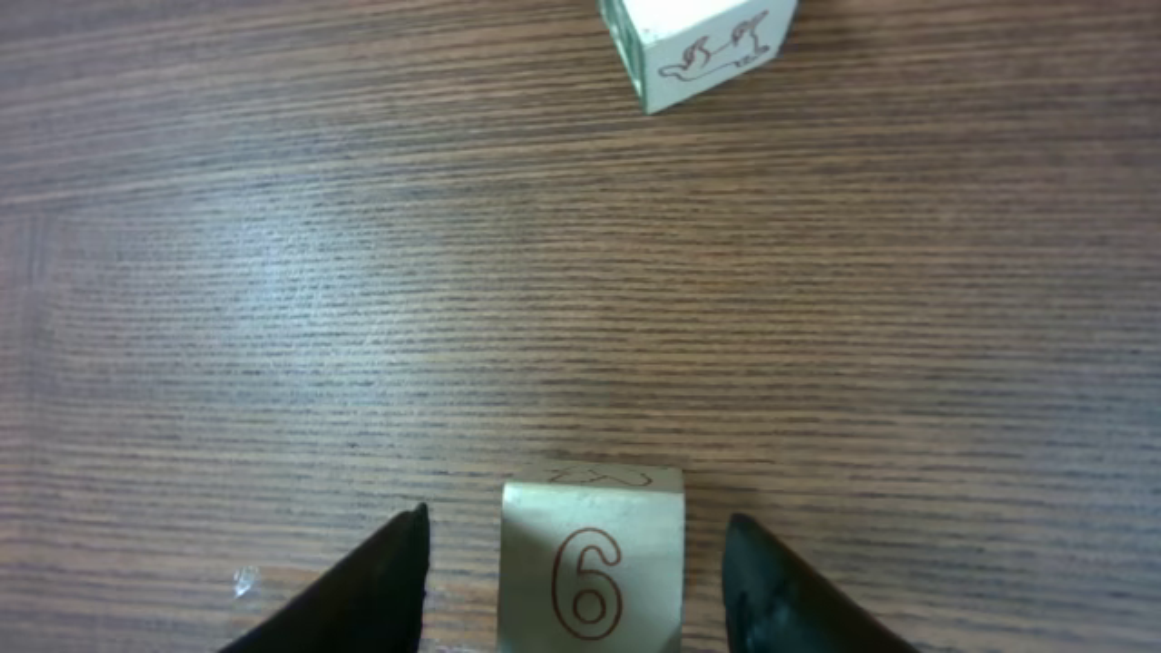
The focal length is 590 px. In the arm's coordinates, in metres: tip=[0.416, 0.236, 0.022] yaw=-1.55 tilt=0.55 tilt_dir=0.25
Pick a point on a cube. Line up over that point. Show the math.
Cube: at (594, 516)
Going straight down, the gripper lands at: (573, 540)
Offset right in the image ~ 0.004 m
Offset up in the image ~ 0.004 m
Image right, in the arm's axes = (cos(yaw), sin(yaw)) = (cos(-1.55), sin(-1.55)) = (0.021, -1.000)
Image up, in the arm's axes = (-sin(yaw), cos(yaw)) = (1.000, 0.021)
Move = offset right * image right + offset up * image up = 0.004 * (0.021, -1.000) + 0.004 * (1.000, 0.021) = (0.004, -0.004) m
New position = tip + move = (0.416, 0.236) + (0.004, -0.004) = (0.420, 0.232) m
Length of the move = sqrt(0.004**2 + (-0.004)**2) = 0.006 m
Lined up before moving (within 0.02 m)? 0.006 < 0.02, so yes
